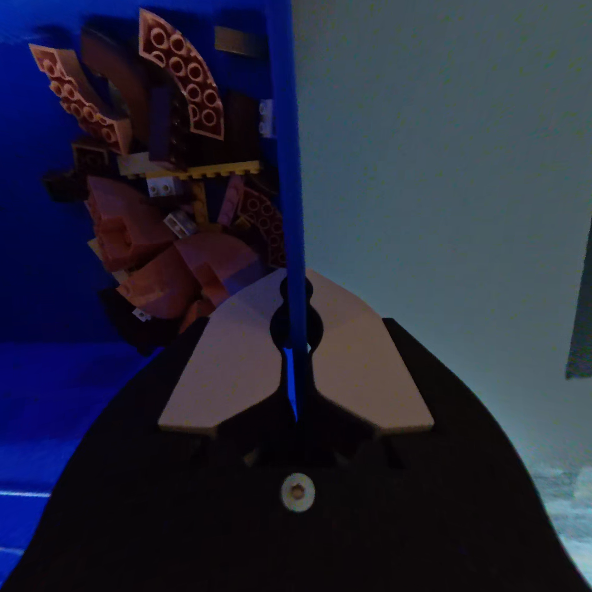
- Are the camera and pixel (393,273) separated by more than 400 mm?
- nope
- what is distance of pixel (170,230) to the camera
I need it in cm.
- approx. 16.3 cm
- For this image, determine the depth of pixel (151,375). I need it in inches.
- approx. 3.0 in
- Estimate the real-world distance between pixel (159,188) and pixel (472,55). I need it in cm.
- approx. 16.6 cm
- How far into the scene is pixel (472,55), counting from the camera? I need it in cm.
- approx. 13.4 cm
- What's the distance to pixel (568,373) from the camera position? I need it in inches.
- approx. 7.9 in
